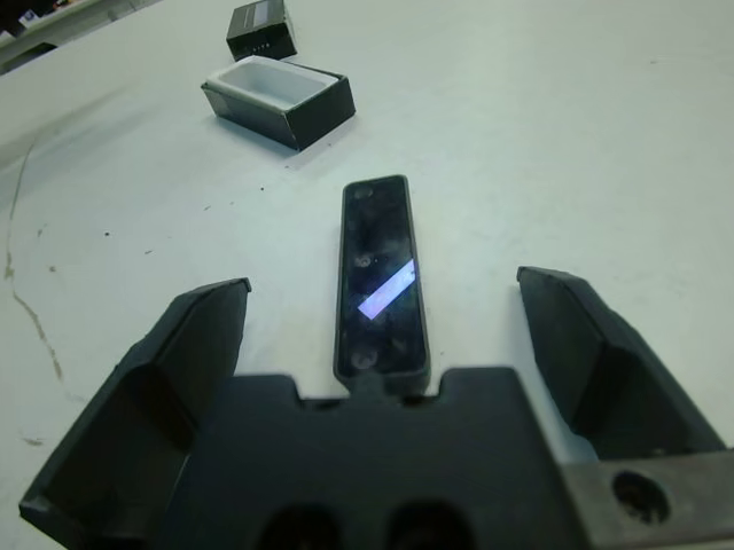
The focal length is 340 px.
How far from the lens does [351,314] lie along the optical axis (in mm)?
108

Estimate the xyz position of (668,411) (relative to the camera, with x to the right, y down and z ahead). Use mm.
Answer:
(53, 21, 61)

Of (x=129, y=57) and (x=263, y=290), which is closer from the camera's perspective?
(x=263, y=290)

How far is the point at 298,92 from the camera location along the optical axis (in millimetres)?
220

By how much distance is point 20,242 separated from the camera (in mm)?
199

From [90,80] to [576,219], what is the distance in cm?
53.2

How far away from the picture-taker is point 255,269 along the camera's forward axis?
148 millimetres

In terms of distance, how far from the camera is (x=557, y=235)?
0.129 meters

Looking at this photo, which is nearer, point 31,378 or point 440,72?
point 31,378

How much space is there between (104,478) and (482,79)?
0.823 ft

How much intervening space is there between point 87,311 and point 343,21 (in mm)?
341

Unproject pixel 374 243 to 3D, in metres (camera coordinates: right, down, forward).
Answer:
(-0.002, -0.018, 0.124)

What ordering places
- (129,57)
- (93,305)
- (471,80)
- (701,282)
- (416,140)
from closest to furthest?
(701,282), (93,305), (416,140), (471,80), (129,57)

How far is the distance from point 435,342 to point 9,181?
36.1cm

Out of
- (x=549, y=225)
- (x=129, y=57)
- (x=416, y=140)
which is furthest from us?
(x=129, y=57)

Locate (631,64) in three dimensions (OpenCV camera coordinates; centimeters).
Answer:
(14.3, -13.0, 18.9)

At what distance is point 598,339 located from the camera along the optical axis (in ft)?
0.243

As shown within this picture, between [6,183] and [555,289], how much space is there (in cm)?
39.2

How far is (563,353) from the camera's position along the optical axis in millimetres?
88

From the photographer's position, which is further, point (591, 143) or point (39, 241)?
point (39, 241)

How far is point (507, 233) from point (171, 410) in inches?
4.89

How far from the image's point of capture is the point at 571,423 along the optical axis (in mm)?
84

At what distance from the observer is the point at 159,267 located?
160mm
